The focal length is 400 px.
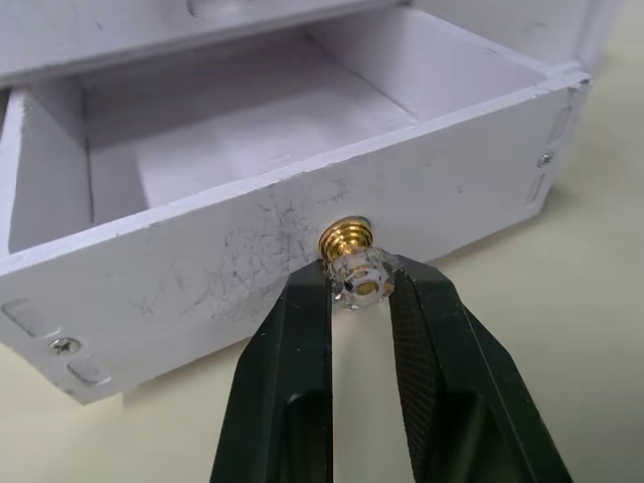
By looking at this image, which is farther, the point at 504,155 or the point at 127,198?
the point at 127,198

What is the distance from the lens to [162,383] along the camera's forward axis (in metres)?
0.11

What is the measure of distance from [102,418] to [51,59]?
0.10m

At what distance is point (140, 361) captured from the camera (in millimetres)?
102

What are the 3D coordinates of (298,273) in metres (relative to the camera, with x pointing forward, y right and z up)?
(0.086, -0.005, -0.007)

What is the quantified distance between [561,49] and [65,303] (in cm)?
24.9

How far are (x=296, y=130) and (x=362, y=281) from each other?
0.322 ft

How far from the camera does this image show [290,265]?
9.6cm

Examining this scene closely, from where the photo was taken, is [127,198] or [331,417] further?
[127,198]

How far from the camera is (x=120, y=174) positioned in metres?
0.15

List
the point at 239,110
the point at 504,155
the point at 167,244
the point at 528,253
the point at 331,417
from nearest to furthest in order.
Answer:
the point at 331,417
the point at 167,244
the point at 504,155
the point at 528,253
the point at 239,110

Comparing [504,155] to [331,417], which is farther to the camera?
[504,155]

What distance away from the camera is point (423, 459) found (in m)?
0.07

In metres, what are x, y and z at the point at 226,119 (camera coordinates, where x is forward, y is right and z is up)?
(0.179, -0.043, 0.055)

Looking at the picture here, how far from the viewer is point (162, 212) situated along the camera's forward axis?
0.08 meters

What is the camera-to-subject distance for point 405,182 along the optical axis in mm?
94

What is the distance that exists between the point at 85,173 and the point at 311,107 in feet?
0.31

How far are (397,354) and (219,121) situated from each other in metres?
0.14

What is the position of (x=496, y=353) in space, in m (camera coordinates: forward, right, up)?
(0.063, 0.028, -0.018)

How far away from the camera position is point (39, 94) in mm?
132

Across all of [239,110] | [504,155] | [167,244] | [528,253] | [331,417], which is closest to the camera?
[331,417]

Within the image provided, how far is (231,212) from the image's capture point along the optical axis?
81 millimetres

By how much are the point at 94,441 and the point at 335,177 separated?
9.4cm
